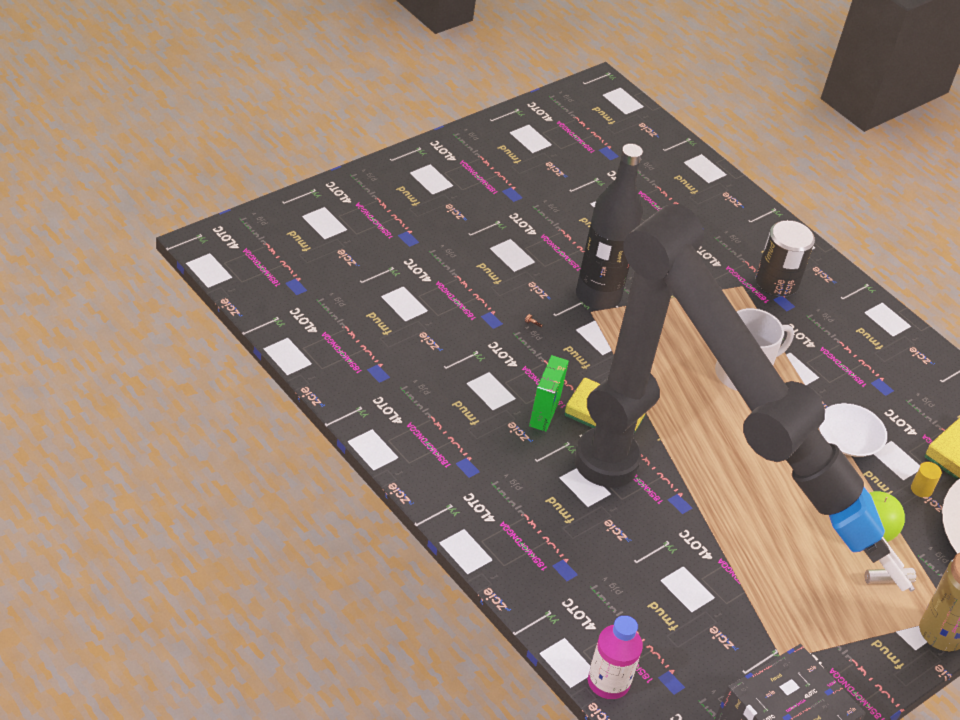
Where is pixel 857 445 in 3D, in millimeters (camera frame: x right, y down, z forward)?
(580, 131, 2693)

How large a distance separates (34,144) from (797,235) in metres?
2.037

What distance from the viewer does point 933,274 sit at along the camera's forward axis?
4198 mm

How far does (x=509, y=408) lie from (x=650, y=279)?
0.454 m

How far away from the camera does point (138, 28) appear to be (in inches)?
176.82

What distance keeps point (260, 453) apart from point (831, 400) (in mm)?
1279

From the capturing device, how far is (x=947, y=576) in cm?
236.6

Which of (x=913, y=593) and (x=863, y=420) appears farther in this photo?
(x=863, y=420)

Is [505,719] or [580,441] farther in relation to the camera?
[505,719]

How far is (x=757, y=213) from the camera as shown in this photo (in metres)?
3.062

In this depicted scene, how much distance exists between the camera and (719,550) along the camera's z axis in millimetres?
2520

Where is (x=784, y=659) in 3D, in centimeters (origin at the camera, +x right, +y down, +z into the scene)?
(39.8, 39.2, 229.4)

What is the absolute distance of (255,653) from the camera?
126.59 inches

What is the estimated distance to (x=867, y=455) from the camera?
265.6 cm

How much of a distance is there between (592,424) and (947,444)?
1.795ft

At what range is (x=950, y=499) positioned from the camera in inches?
103.06

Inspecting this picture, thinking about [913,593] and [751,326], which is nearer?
[913,593]
